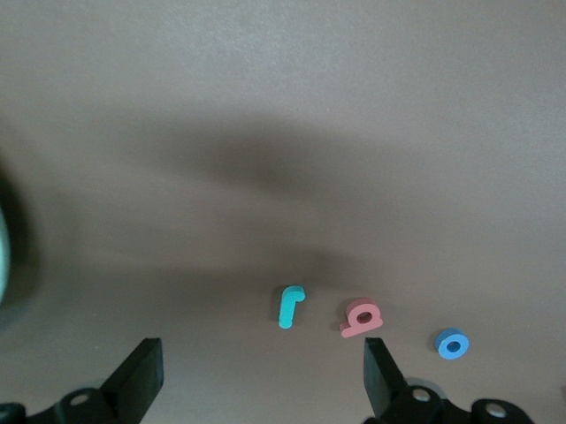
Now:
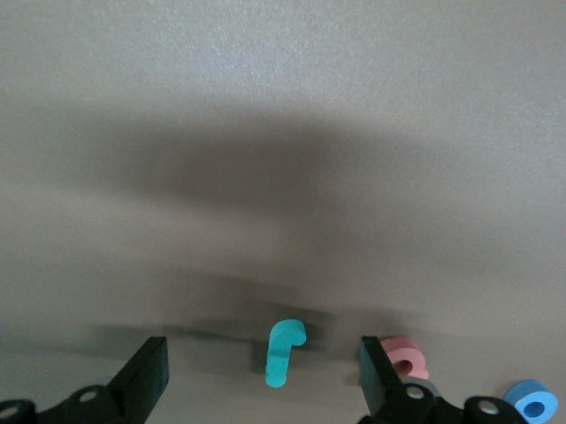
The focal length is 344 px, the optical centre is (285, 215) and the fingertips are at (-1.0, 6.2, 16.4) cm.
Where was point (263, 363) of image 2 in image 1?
[277, 313]
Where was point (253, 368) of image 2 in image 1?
[270, 317]
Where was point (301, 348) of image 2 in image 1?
[301, 302]
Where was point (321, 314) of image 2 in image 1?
[314, 279]
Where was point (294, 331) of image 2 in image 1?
[297, 293]
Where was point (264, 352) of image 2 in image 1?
[278, 306]
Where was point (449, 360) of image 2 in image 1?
[397, 314]
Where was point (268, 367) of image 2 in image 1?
[280, 316]
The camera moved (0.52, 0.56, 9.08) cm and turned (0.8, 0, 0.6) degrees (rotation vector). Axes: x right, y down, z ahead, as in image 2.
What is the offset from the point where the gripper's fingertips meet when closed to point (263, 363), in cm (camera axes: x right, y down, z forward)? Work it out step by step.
In image 1: (277, 313)
Lens distortion: small
Corrected for the turn = (277, 313) rotated by (-0.8, 0, -0.6) degrees = (278, 318)
Parallax in y = 318 − 363 = -45 px
Pixels from centre = 318 − 215 = 103 px
Depth = (focal length × move down − pixels from centre × move ahead) ÷ parallax = (344 × 0.56 − 103 × 9.08) ÷ (-45) = (192.64 − 935.24) ÷ (-45) = -742.6 ÷ (-45) = 16.5 cm
Right of the camera = (x − centre x) × depth ÷ focal length = (263 − 285) × 16.5 ÷ 344 = -1.1 cm
Down from the camera = (y − centre y) × depth ÷ focal length = (363 − 215) × 16.5 ÷ 344 = 7.1 cm
Offset = (right, down, depth) − fingertips = (-1.1, 7.1, 16.5) − (-1.0, 6.2, 16.4) = (-0.1, 0.9, 0.1) cm
Would closing now pinch that exact spot? yes
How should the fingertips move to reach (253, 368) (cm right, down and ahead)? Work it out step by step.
In image 1: (270, 317)
Lens distortion: small
Corrected for the turn = (270, 317) rotated by (-0.8, 0, -0.6) degrees = (271, 322)
Parallax in y = 322 − 368 = -46 px
Pixels from centre = 322 − 215 = 107 px
Depth = (focal length × move down − pixels from centre × move ahead) ÷ parallax = (344 × 0.56 − 107 × 9.08) ÷ (-46) = (192.64 − 971.56) ÷ (-46) = -778.92 ÷ (-46) = 16.9 cm
Right of the camera = (x − centre x) × depth ÷ focal length = (253 − 285) × 16.9 ÷ 344 = -1.6 cm
Down from the camera = (y − centre y) × depth ÷ focal length = (368 − 215) × 16.9 ÷ 344 = 7.5 cm
Offset = (right, down, depth) − fingertips = (-1.6, 7.5, 16.9) − (-1.0, 6.2, 16.4) = (-0.6, 1.3, 0.5) cm
Would closing now pinch that exact spot? maybe
